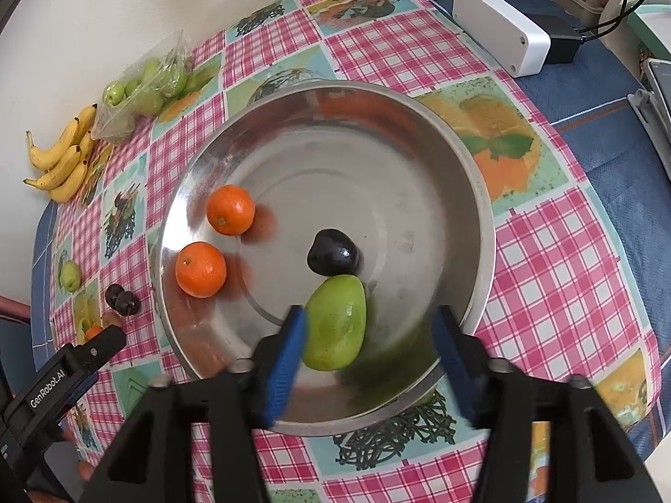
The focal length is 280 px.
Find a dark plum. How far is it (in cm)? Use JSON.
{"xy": [332, 252], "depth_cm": 16.1}
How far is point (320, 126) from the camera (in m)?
0.21
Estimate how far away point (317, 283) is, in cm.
18.2
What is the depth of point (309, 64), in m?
0.24
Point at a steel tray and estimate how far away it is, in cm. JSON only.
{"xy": [466, 180], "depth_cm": 14.7}
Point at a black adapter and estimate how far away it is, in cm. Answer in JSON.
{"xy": [560, 44], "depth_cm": 17.0}
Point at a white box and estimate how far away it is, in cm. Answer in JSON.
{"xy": [500, 30], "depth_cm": 17.6}
